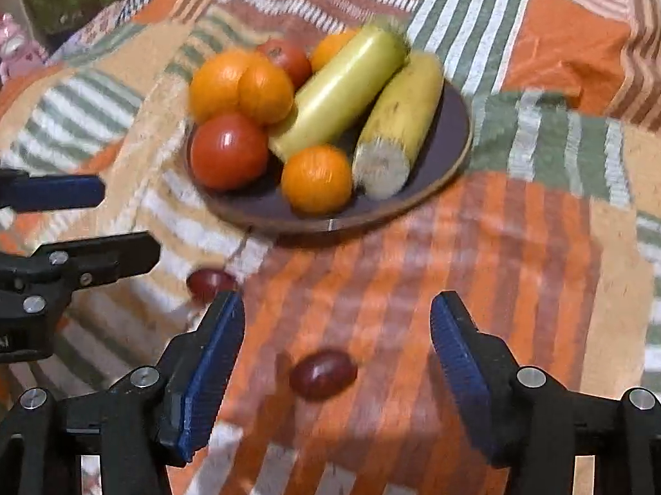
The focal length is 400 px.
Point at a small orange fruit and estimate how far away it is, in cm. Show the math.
Pixel: (266, 86)
Edge pixels: (250, 117), (283, 69)
Size in the image = sqrt((283 - 250)**2 + (117 - 69)**2) = 58 px
True size ~ 3.1 cm
Distance from the camera = focal length * true size / size in the image = 400 * 3.1 / 58 = 21.4 cm
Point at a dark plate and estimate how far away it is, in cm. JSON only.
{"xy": [258, 205], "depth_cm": 22.2}
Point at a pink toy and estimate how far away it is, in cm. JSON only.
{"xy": [18, 51], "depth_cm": 65.9}
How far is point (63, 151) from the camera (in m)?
0.29
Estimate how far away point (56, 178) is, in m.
0.16
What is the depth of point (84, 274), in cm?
12.0
